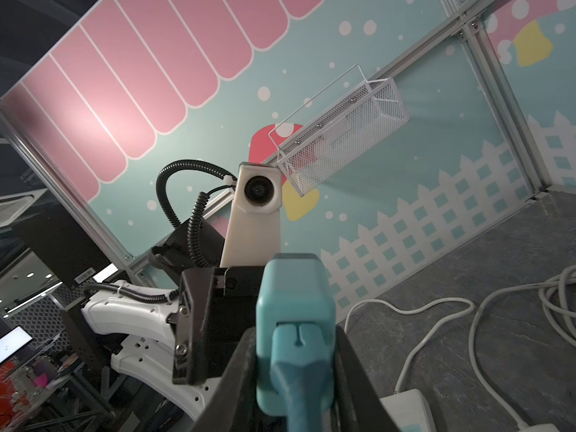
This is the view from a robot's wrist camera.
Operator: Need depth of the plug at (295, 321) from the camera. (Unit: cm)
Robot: It's 7.9 centimetres away.
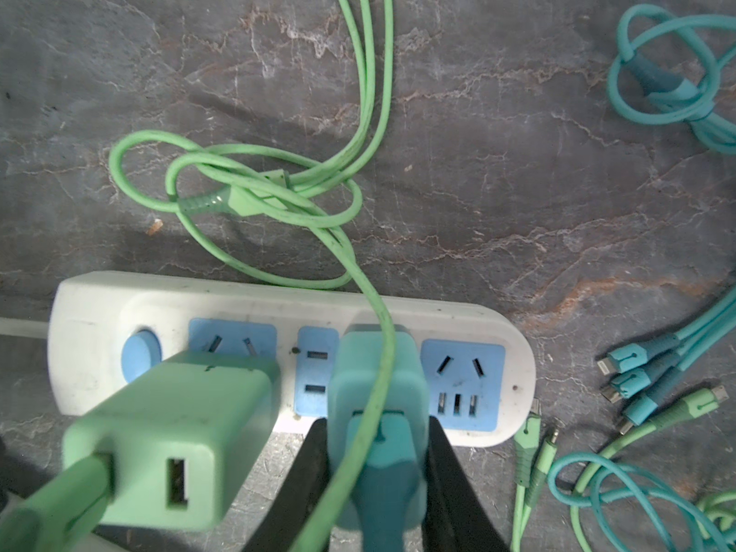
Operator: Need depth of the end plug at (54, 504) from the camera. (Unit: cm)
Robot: It's 6.4 centimetres away.
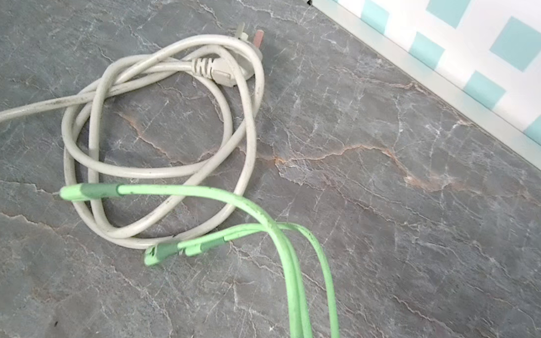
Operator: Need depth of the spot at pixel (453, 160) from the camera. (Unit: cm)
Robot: It's 23.8 centimetres away.
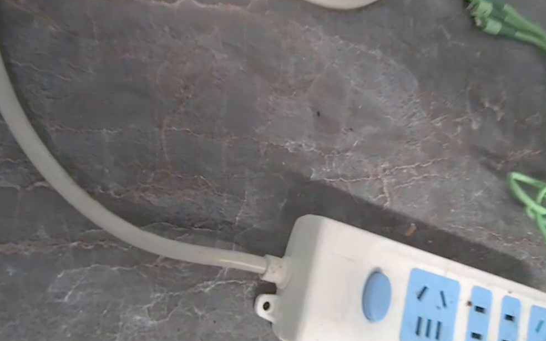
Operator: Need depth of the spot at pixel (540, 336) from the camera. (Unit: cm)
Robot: It's 19.6 centimetres away.
